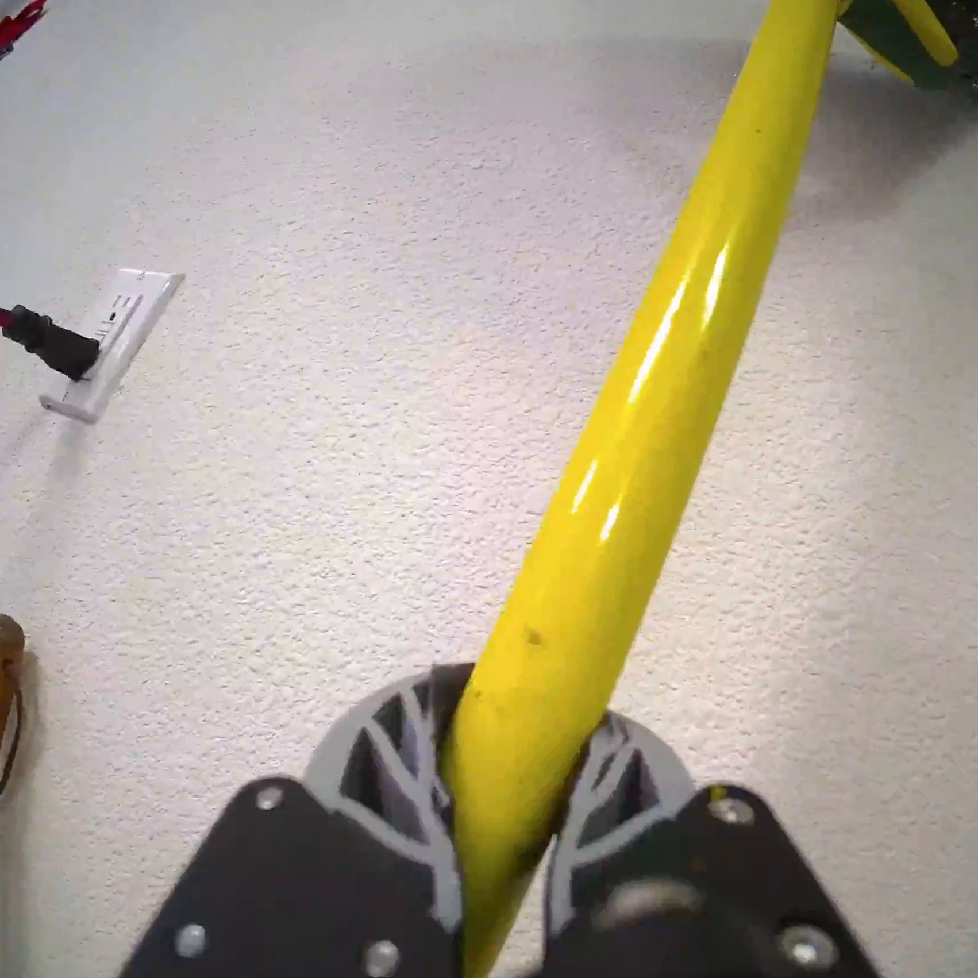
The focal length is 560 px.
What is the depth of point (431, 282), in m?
0.290
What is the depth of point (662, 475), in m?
0.090
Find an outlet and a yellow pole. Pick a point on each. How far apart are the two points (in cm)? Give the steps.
Outlet: at (118, 320), depth ≈ 33.0 cm
Yellow pole: at (537, 693), depth ≈ 8.5 cm
Difference in the image plane ≈ 29.8 cm
Depth difference = 33.0 − 8.5 = 24.5 cm
Total distance = √(difference in the image plane² + depth difference²) = √(29.8² + 24.5²) = 38.6 cm
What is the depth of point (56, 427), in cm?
32.4
